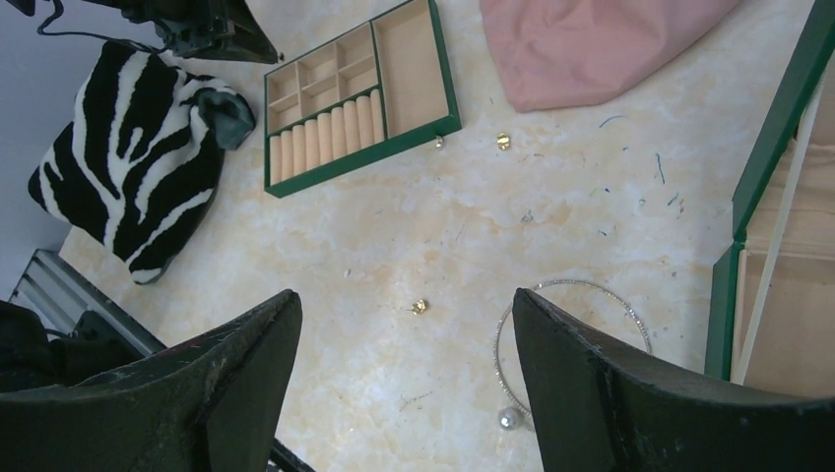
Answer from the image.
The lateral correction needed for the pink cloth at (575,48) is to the right.
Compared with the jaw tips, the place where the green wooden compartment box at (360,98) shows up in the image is higher.
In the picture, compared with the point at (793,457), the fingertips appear higher.
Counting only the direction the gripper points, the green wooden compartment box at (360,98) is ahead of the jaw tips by 30 cm.
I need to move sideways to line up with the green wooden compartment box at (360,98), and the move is 5 cm left.
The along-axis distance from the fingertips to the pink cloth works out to 27 cm.
